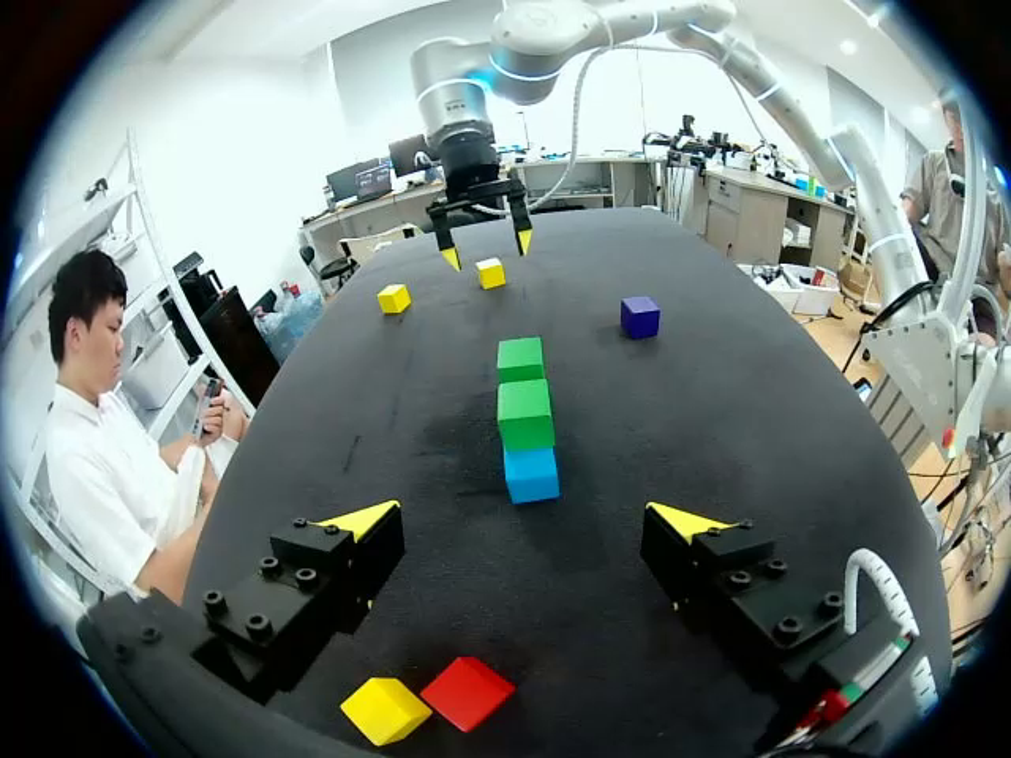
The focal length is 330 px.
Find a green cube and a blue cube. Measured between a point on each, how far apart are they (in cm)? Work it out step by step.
Green cube: pixel (525, 425), depth ≈ 18.6 cm
Blue cube: pixel (531, 472), depth ≈ 19.0 cm
Difference in the image plane ≈ 2.9 cm
Depth difference = 19.0 − 18.6 = 0.4 cm
Total distance = √(difference in the image plane² + depth difference²) = √(2.9² + 0.4²) = 2.9 cm
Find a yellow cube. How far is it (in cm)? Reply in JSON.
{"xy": [395, 299], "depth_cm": 41.6}
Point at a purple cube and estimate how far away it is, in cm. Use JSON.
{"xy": [640, 315], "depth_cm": 29.7}
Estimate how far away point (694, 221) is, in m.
1.926
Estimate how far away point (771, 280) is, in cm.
147.8
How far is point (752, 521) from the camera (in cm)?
16.3
